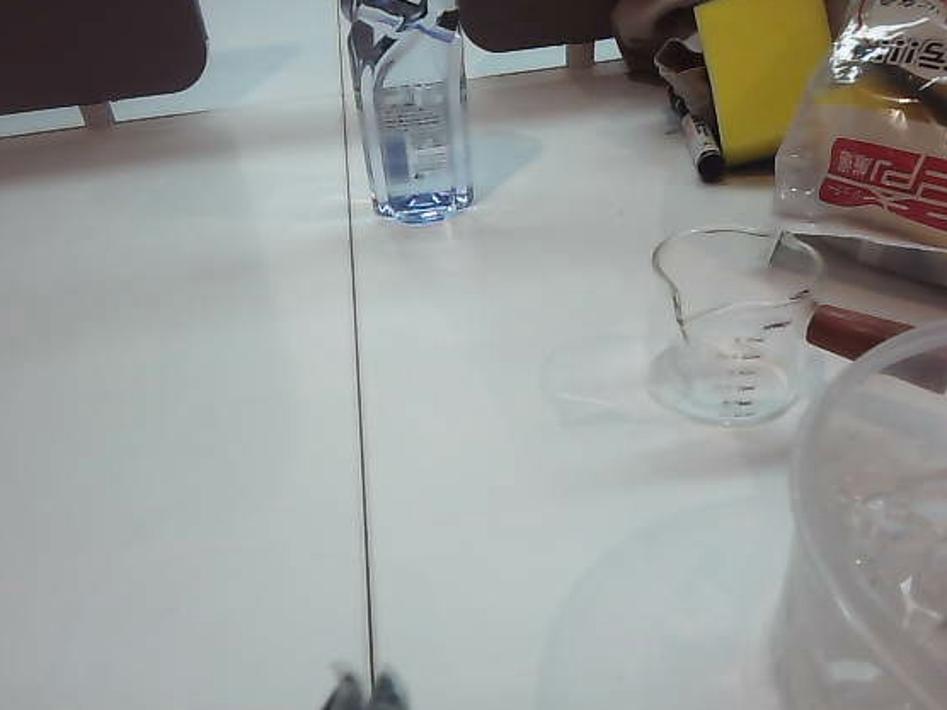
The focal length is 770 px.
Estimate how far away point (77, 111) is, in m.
0.648
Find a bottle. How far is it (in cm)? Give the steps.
Position in the image: (404, 40)
Edge pixels: (359, 105), (465, 90)
Apparent size = sqrt((465 - 359)**2 + (105 - 90)**2) = 107 px
Actual size ~ 5.9 cm
Distance from the camera = focal length * actual size / apparent size = 770 * 5.9 / 107 = 42.5 cm
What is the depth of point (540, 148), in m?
0.525
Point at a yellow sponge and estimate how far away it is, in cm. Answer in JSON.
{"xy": [763, 33], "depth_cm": 44.9}
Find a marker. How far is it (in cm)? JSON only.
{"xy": [702, 147], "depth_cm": 46.7}
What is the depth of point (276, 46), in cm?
79.0
